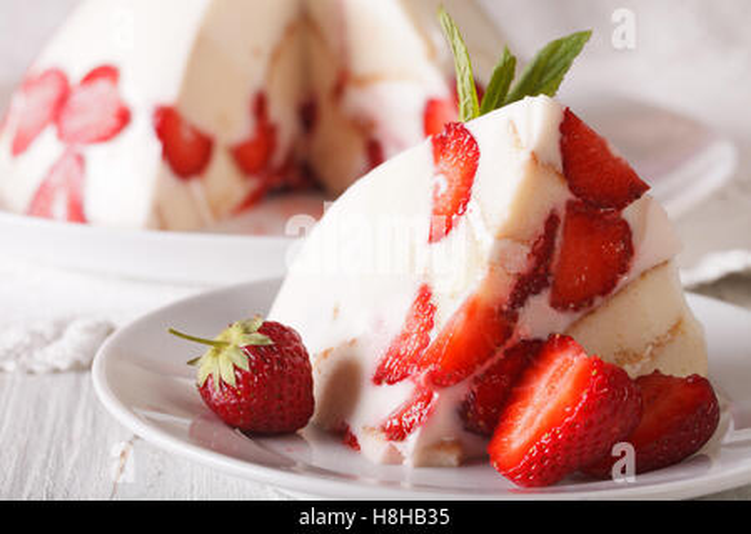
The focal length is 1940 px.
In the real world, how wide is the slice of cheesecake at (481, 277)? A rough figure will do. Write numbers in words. seventy-six millimetres
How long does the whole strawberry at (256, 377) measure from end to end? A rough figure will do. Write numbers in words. forty millimetres
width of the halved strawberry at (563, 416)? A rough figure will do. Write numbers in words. thirty-six millimetres
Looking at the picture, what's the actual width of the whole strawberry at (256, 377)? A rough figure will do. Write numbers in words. twenty-eight millimetres
